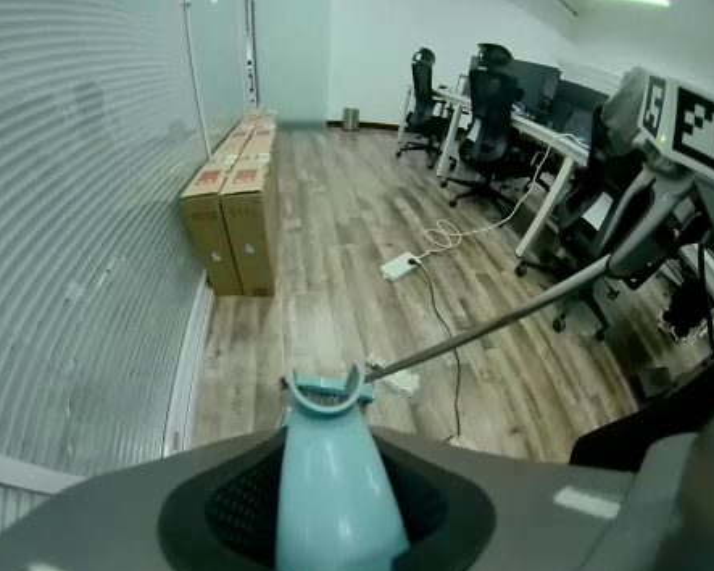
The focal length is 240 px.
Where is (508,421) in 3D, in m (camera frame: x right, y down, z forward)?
(0.555, 0.467, 0.737)

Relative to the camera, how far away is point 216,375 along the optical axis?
0.68 m

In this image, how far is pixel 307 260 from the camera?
3.782 feet

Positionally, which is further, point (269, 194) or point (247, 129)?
point (247, 129)

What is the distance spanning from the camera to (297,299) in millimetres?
972

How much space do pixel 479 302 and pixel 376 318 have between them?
21.44 inches

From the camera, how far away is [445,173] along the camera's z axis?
234.1cm

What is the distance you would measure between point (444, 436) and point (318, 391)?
0.44 meters

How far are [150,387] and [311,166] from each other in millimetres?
2115

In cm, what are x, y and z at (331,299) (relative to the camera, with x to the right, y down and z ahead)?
(-10.6, 5.6, 100.1)

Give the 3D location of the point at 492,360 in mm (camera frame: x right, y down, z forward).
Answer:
(553, 291, 911)

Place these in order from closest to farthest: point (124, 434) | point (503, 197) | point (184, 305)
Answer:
1. point (124, 434)
2. point (184, 305)
3. point (503, 197)

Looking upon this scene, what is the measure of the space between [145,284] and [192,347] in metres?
0.31

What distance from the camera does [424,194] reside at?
1.93 meters

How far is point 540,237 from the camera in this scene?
5.839ft

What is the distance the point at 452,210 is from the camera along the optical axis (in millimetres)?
1791

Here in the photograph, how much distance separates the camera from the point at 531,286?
1306 mm

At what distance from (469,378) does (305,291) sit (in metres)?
0.73

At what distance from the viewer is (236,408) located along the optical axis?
0.62m

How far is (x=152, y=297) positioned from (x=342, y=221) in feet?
3.69

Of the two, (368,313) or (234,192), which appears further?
(368,313)

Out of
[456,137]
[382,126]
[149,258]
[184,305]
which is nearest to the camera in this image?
[149,258]

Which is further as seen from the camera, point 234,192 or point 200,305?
point 200,305
